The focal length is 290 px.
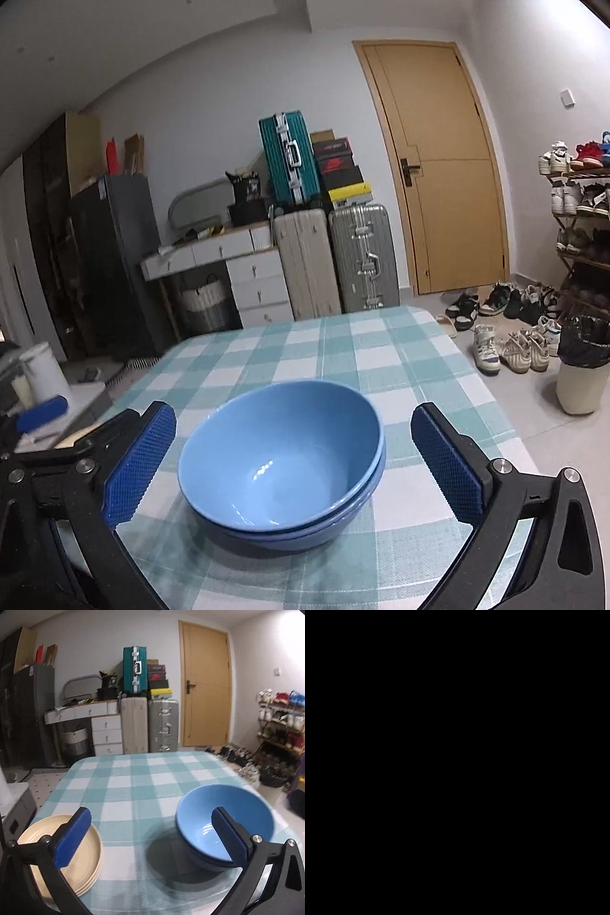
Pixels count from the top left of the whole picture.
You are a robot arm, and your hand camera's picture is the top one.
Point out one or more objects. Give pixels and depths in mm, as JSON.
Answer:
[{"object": "blue bowls", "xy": [283, 462], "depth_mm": 267}]

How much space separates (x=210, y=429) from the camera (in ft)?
0.824

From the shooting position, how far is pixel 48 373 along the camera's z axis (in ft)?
2.023

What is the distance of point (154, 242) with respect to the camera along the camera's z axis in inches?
82.51

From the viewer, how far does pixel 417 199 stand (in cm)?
194.8

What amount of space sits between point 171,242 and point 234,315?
2.910ft

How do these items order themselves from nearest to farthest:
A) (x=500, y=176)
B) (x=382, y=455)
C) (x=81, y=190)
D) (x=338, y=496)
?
(x=382, y=455) < (x=338, y=496) < (x=81, y=190) < (x=500, y=176)

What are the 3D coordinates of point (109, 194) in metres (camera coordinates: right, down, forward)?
(-1.368, -0.819, 1.591)

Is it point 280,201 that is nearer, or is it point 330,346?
point 330,346

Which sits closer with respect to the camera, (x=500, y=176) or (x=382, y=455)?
(x=382, y=455)

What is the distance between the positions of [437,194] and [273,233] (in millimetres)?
1284

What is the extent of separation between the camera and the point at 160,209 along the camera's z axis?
2119 millimetres

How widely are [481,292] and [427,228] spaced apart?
2.134ft

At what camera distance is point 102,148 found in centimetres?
197.8

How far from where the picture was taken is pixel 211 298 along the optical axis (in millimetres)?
1840

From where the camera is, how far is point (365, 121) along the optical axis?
1801 millimetres

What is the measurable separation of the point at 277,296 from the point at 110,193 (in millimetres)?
1435

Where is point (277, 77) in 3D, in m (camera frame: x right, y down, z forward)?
(-0.190, -1.791, 1.736)
